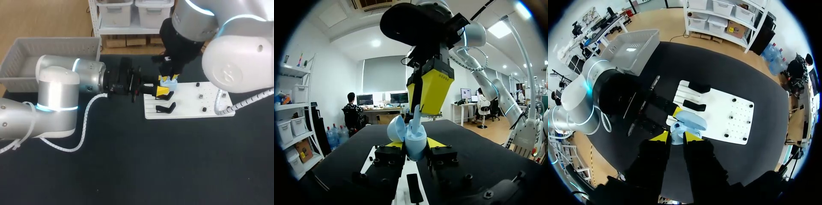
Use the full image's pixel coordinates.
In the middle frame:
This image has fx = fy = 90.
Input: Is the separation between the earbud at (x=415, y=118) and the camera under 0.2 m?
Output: yes
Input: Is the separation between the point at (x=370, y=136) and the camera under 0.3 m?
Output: no
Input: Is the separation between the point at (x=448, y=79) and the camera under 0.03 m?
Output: no
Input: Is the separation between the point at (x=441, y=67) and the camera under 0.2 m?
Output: yes
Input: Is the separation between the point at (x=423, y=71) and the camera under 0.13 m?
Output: yes
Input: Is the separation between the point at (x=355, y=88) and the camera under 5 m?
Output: yes
